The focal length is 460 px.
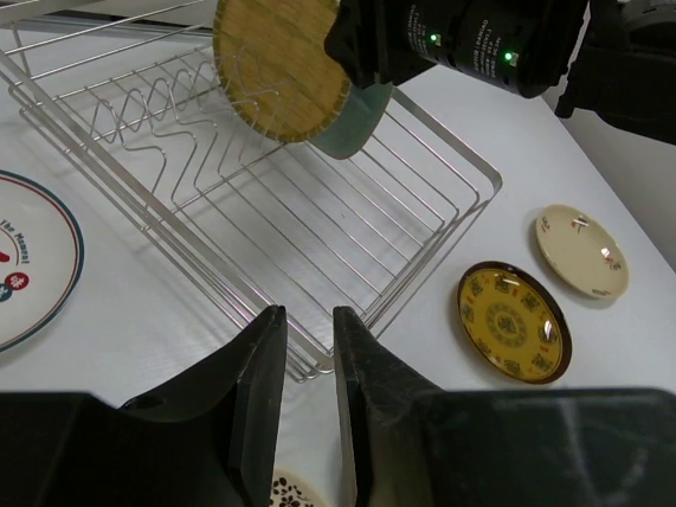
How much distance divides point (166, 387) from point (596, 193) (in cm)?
82.5

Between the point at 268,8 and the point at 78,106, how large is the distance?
0.730 ft

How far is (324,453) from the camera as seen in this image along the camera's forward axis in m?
0.378

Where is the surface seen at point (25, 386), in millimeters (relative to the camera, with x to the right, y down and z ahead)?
(-227, 97, 325)

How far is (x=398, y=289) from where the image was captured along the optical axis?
48.7 cm

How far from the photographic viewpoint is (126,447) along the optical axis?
4.1 centimetres

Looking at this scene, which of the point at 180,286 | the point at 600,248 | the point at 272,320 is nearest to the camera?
the point at 272,320

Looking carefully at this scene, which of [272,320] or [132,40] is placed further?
[132,40]

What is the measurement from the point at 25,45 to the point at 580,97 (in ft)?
1.793

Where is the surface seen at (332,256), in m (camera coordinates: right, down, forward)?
(-0.007, 0.003, 0.491)

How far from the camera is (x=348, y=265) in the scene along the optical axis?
0.491 meters

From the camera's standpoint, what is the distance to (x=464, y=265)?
0.558 meters

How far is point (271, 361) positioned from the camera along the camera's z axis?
0.118 meters

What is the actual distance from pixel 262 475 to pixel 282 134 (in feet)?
1.477

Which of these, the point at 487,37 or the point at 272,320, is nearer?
the point at 272,320

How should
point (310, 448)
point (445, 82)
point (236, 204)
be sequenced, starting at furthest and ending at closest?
point (445, 82)
point (236, 204)
point (310, 448)

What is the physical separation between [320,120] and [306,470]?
33.2cm

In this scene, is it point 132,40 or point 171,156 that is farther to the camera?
point 132,40

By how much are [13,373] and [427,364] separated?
35.6 cm

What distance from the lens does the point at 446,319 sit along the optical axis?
0.504 metres

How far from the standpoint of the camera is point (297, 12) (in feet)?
1.518

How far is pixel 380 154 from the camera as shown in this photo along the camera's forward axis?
2.017 ft

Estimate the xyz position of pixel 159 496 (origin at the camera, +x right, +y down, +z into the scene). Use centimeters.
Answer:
(-1.9, 2.6, 4.9)
